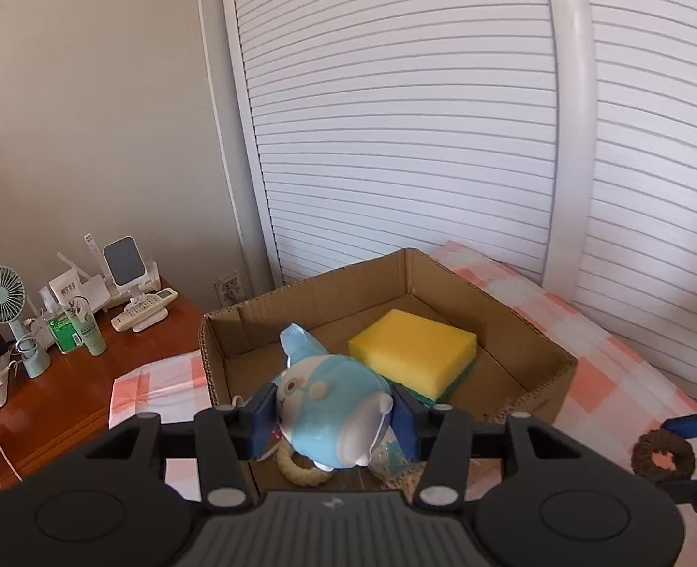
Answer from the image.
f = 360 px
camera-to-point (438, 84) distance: 0.475 m.
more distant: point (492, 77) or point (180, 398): Point (492, 77).
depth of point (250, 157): 0.871 m.
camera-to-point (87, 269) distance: 0.675 m.
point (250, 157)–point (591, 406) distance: 0.886 m.
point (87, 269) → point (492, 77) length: 0.877 m.
